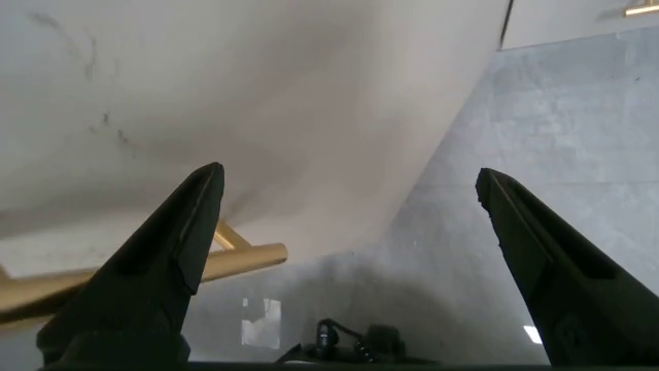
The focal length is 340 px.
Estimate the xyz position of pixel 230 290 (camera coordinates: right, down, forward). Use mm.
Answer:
(-250, 276, 864)

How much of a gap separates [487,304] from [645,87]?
474mm

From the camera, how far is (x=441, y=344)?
2.198 ft

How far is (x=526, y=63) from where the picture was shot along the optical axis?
65.6 centimetres

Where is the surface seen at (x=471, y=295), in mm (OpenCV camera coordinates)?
(283, 220, 653)

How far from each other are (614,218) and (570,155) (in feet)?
0.43

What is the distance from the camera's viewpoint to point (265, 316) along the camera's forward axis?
81.4 centimetres

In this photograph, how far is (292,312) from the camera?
0.79m

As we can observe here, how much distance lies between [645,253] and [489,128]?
0.33m

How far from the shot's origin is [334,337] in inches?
21.07

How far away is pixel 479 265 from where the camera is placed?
0.65 meters

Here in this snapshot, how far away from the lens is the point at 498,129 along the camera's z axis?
66.7cm

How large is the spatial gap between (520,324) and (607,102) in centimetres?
43.4

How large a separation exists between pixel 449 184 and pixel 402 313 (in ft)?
0.94

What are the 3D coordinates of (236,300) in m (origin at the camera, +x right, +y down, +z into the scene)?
(-0.231, 0.299, 0.852)

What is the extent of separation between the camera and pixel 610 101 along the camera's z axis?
0.60 meters

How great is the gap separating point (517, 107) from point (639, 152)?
0.687ft

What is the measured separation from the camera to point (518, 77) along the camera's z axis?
2.165 ft
